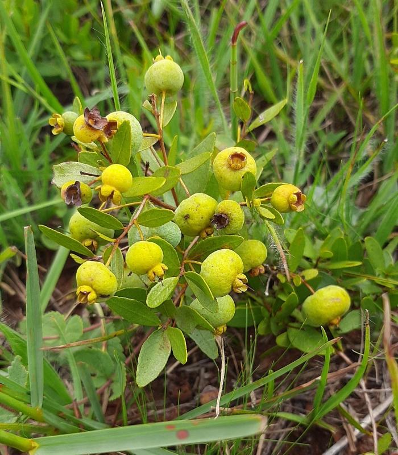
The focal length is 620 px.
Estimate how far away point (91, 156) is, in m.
0.30
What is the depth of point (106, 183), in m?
0.26
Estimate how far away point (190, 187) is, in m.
0.33
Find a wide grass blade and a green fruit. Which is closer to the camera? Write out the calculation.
Wide grass blade: pixel (33, 321), depth ≈ 29.5 cm
Green fruit: pixel (224, 272), depth ≈ 26.7 cm
Depths: 26.7 < 29.5
Closer: green fruit
